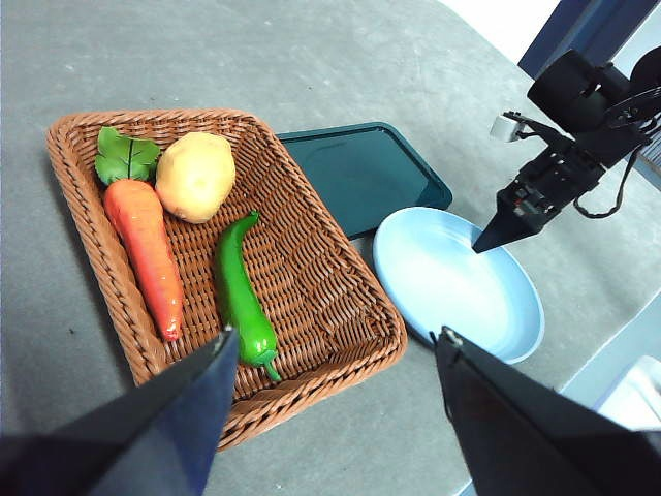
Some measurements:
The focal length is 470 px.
Which is closer to where the photo was taken from, the pale blue plate seen at (455, 279) or the orange carrot seen at (148, 251)?
=> The orange carrot
The basket seen at (341, 299) or the grey desk seen at (310, 62): which one is farther away from the camera?
=> The grey desk
In this picture, how far from the camera is point (317, 326)? In centimetres, please.
=> 40.2 cm
Need depth of point (571, 82) from the camera. In centimetres, please.
=> 40.8 cm
